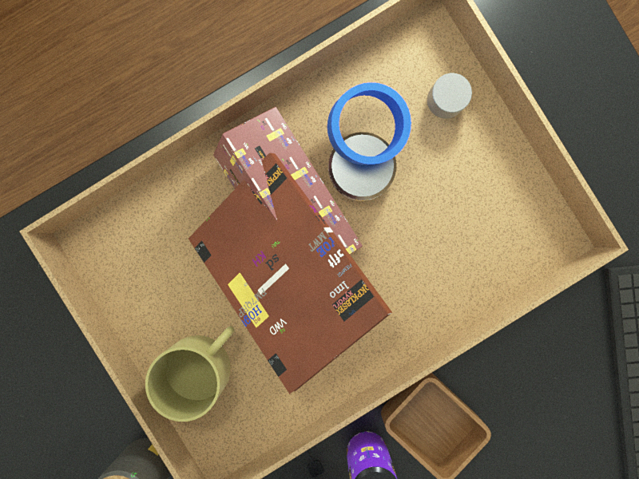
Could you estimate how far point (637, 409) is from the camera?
798mm

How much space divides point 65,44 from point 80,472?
115.3cm

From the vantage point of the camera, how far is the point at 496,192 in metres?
0.812

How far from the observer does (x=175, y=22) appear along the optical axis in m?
1.580

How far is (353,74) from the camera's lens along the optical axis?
81.1 centimetres

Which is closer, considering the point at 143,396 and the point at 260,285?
the point at 260,285

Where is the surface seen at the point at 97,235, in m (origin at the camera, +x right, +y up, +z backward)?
(-0.288, 0.005, -0.812)

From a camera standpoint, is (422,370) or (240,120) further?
(240,120)

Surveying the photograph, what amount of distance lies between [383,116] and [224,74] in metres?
0.873

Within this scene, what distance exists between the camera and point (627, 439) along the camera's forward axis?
801 mm

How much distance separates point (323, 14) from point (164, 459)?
3.922ft

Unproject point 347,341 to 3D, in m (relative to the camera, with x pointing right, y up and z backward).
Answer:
(0.031, -0.110, -0.676)

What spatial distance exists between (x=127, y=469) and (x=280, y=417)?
200 mm

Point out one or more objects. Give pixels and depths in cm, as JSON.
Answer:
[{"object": "cylinder", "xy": [449, 96], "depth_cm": 77.1}, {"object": "book", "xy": [287, 277], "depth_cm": 71.0}]

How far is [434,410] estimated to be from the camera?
2.664ft

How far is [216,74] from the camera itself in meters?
1.580

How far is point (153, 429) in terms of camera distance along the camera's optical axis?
29.53 inches
